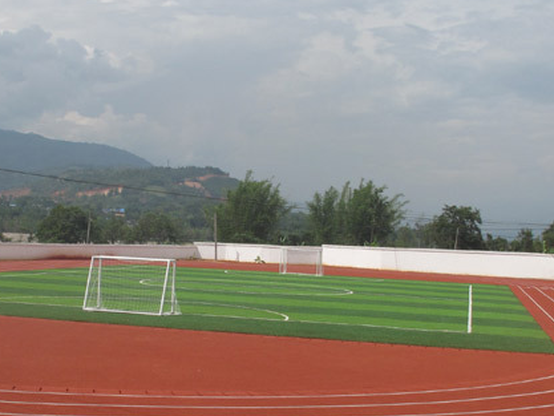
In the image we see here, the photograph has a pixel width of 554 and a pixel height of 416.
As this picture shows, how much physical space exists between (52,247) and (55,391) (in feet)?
129

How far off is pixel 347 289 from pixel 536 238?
3583 centimetres

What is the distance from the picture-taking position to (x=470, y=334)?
20.6 meters

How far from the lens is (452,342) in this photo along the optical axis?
62.2 feet

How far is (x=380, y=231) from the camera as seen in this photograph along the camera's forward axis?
252 feet

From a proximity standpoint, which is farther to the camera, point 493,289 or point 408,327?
point 493,289

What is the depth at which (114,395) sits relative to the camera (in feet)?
37.6

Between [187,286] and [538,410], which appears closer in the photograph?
[538,410]

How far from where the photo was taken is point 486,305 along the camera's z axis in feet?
97.7

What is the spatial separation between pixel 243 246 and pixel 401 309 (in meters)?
32.6

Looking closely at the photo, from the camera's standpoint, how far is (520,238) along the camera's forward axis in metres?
67.2

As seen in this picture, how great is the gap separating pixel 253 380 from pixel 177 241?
55678 mm

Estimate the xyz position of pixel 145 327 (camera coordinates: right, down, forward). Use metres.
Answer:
(-3.29, 3.00, 18.93)

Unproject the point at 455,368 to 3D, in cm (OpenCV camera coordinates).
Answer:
(341, 315, 1542)

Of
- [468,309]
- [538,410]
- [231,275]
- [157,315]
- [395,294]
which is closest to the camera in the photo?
[538,410]

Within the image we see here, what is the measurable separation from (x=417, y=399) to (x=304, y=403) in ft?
6.31

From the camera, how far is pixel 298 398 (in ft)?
39.3

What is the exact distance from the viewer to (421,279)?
142 feet

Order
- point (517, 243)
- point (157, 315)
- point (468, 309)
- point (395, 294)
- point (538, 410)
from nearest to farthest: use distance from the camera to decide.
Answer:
point (538, 410)
point (157, 315)
point (468, 309)
point (395, 294)
point (517, 243)

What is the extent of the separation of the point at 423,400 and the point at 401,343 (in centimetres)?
601

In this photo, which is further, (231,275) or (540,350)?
(231,275)

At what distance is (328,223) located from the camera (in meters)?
80.8
